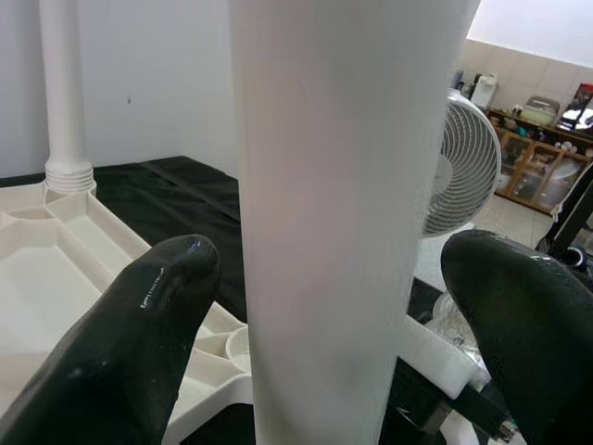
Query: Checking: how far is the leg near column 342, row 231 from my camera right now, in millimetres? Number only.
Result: 70
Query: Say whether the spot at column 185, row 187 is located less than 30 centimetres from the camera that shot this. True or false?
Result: False
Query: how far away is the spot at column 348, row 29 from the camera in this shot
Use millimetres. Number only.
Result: 57
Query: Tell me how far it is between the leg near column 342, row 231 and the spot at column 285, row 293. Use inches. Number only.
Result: 0.7
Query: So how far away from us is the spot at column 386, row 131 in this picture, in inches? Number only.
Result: 2.5
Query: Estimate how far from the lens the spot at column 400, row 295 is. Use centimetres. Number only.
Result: 8.4
